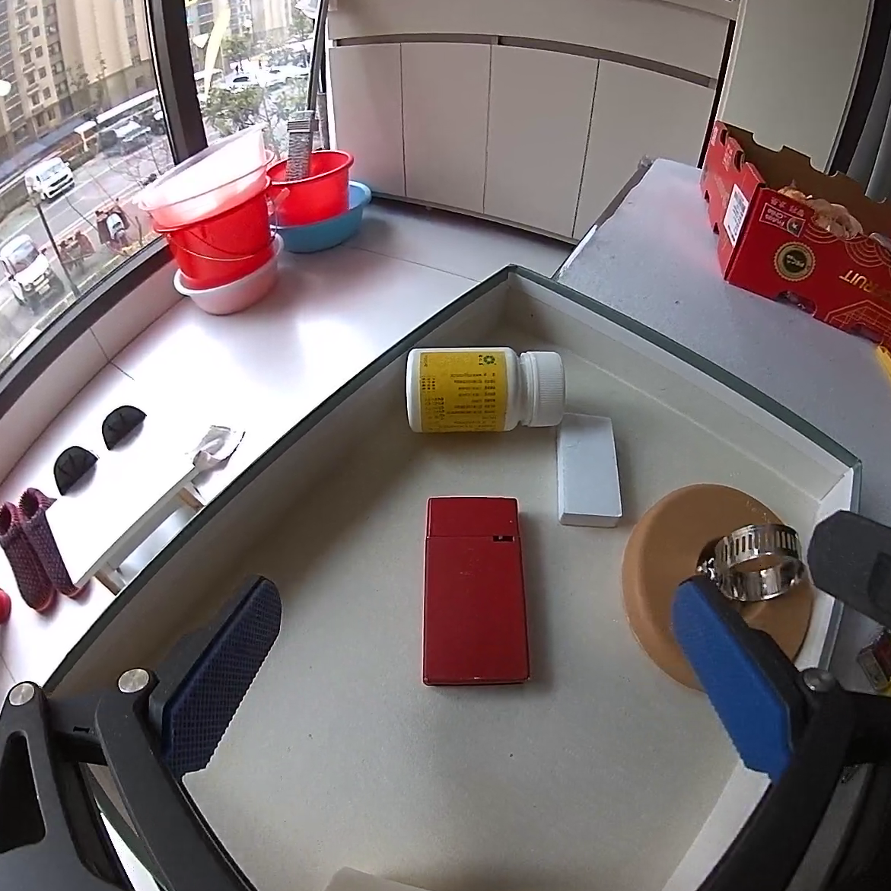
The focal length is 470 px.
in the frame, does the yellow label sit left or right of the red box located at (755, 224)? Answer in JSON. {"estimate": "left"}
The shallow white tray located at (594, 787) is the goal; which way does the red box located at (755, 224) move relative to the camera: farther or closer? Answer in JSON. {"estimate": "closer"}
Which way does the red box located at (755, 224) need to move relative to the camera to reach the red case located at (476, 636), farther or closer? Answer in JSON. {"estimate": "closer"}
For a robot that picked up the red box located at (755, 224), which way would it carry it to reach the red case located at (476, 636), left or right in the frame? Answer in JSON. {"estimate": "left"}
